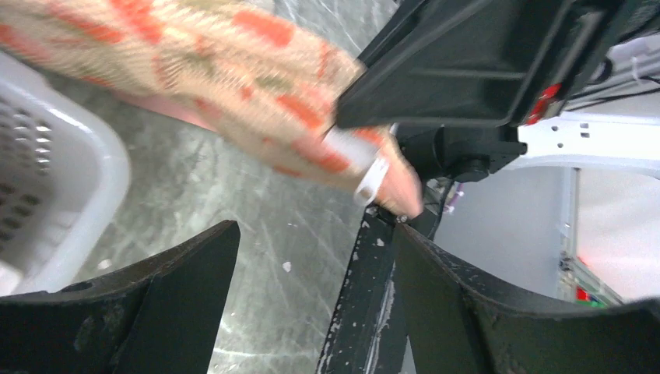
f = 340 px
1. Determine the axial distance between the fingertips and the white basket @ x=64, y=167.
6.0 cm
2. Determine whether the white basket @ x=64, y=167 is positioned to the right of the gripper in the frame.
Nope
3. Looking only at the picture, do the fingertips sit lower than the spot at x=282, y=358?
Nope
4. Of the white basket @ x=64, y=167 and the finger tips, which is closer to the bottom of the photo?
The finger tips
